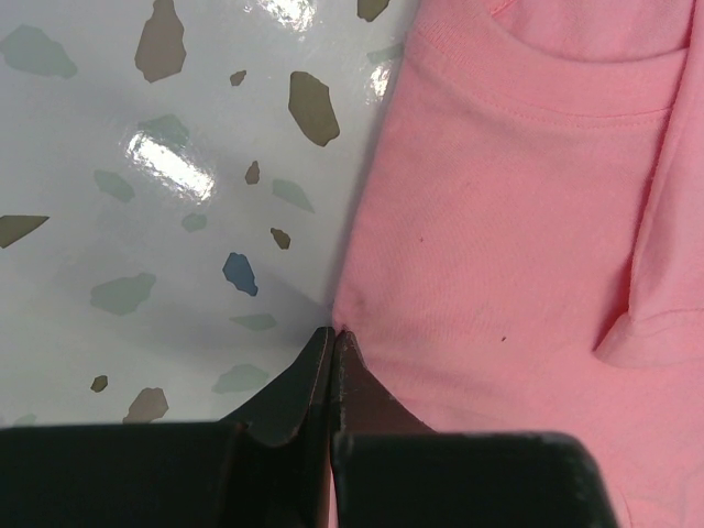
Along the camera's viewing axis, the spot at pixel [331, 279] is 0.143 m out.
The distance from the camera to the spot at pixel [447, 133] comes out to 0.130 m.
In terms of distance to the camera, between the spot at pixel [545, 341] and the spot at pixel [387, 179] the larger belongs to the spot at pixel [545, 341].
A straight line from the spot at pixel [331, 279] to the spot at pixel [281, 361] would be 0.036 m long.
From where the picture was taken, the spot at pixel [509, 312] is about 0.156 m away.
The spot at pixel [165, 239] lies at roughly 0.131 m from the camera.
The distance from the camera to the spot at pixel [281, 361] is 0.152 m.
distance from the spot at pixel [447, 133] to the spot at pixel [545, 341] is roughly 0.088 m
